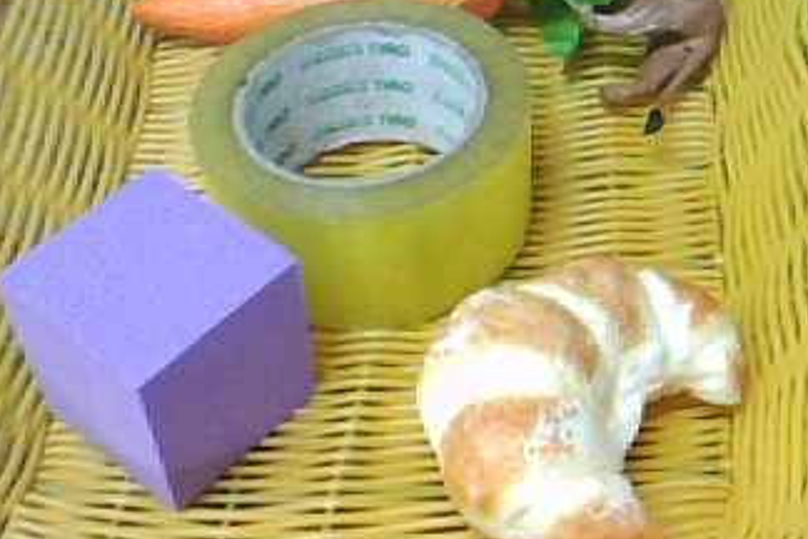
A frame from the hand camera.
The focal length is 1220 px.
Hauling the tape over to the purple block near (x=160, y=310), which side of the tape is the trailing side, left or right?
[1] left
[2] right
[2]
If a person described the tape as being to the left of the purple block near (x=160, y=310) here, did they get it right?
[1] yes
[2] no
[2]
